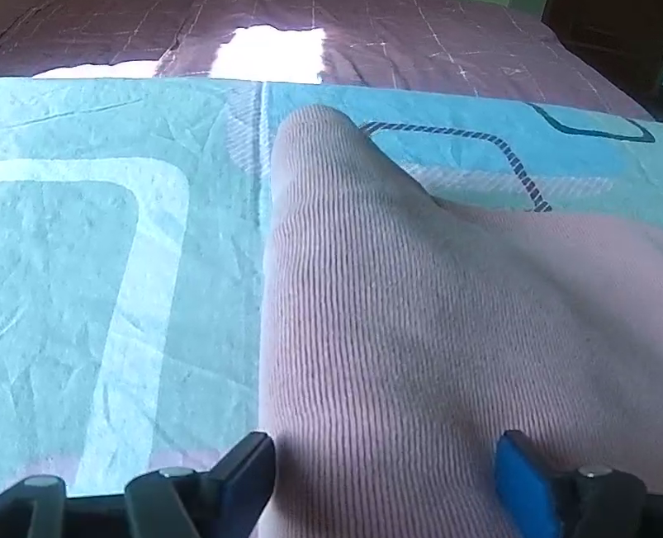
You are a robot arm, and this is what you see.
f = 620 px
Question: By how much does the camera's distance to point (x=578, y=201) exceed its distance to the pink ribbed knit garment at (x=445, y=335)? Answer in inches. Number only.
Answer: 7.2

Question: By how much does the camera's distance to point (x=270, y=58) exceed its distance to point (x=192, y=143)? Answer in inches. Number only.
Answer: 28.8

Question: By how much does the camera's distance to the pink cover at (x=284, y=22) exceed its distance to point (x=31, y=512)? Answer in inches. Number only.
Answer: 48.5

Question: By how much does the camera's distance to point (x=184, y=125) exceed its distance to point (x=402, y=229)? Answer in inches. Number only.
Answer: 6.4

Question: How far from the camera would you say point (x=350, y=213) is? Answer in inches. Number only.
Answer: 8.4

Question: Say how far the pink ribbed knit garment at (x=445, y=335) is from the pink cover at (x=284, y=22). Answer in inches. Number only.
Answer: 50.6

